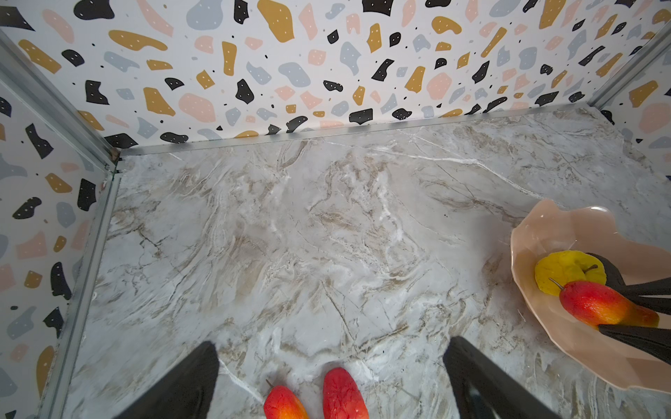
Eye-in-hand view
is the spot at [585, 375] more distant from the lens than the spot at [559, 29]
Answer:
no
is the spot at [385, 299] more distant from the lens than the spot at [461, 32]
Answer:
no
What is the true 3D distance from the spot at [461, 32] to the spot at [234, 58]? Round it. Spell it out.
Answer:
forty-one centimetres
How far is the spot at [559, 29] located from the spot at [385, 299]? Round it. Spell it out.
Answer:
sixty centimetres
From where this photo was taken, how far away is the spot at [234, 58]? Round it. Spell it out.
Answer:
thirty-nine centimetres
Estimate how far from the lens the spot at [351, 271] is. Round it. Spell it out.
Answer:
thirty-seven centimetres
